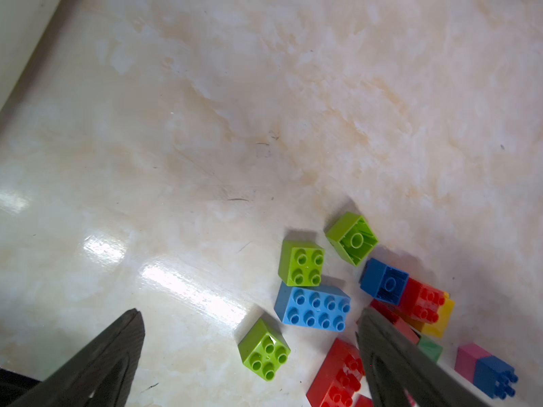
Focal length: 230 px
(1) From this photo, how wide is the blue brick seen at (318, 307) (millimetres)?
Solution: 34mm
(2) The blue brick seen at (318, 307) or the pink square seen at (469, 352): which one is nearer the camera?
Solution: The blue brick
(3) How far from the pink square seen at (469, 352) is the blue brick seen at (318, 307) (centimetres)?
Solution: 25.1cm
